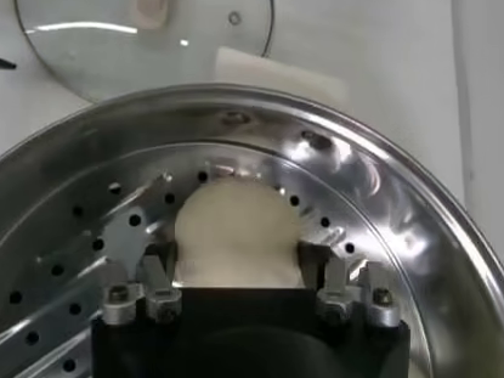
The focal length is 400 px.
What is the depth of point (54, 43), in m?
0.408
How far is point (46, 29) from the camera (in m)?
0.410
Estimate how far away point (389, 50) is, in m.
0.489
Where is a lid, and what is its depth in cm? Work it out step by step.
Pixel: (112, 57)
Edge pixels: (18, 15), (272, 15)
Span in the image = 272 − 18 = 254 px
True span ≈ 27.6 cm
Depth = focal length × true span ÷ span in the image = 400 × 27.6 ÷ 254 = 43.5 cm
